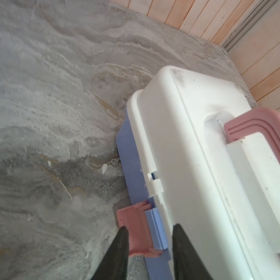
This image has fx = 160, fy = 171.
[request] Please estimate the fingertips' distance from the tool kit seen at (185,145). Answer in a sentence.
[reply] I estimate 6.2 cm.
